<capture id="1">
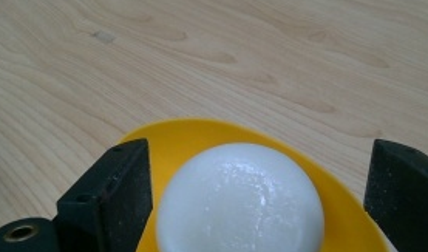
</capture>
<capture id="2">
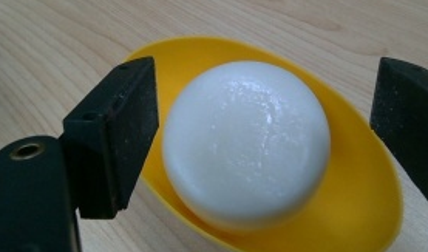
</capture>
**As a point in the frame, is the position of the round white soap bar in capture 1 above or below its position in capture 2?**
Below.

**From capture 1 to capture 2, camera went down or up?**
Down.

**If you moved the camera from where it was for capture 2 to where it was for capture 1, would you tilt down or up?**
Up.

